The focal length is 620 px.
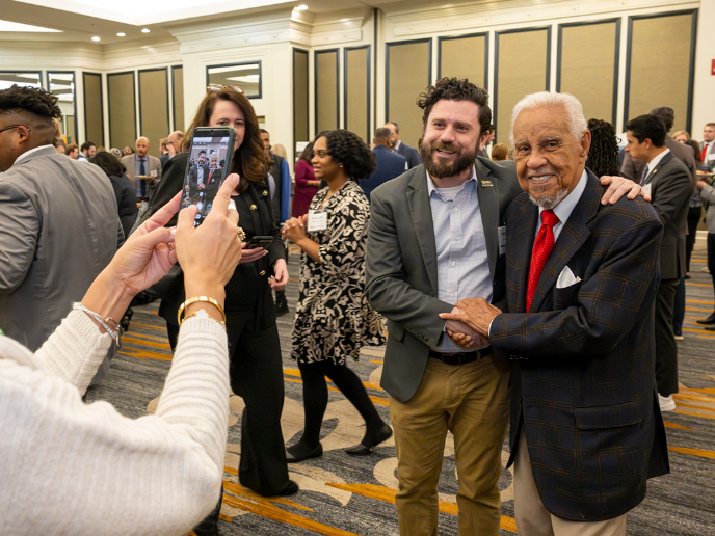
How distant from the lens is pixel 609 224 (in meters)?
1.66

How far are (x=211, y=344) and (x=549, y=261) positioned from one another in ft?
4.00

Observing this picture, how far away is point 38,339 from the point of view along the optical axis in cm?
223

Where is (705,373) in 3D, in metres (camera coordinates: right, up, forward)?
(2.46, -0.75, 4.45)

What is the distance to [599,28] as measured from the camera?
10471 mm

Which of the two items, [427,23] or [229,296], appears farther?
[427,23]

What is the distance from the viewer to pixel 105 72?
15835mm

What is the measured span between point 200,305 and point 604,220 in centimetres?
122

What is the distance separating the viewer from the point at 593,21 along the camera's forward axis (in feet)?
34.3

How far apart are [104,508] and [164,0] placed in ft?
47.5

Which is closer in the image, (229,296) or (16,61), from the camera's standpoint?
(229,296)

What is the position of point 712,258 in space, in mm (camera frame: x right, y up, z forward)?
(3131, 87, 5570)

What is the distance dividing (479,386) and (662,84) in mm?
9901

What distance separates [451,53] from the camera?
456 inches

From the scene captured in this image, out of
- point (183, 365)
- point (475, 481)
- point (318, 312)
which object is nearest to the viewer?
point (183, 365)

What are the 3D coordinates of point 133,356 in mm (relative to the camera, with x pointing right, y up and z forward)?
(-1744, -692, 4740)

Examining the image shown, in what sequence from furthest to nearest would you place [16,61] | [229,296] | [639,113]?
1. [16,61]
2. [639,113]
3. [229,296]

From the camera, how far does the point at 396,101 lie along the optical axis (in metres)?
12.1

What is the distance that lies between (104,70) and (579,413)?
16853 millimetres

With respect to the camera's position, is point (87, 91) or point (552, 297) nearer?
point (552, 297)

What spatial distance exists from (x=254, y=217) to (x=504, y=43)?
9869 millimetres

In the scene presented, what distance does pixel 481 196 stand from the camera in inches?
81.1

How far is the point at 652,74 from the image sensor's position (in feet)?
33.5
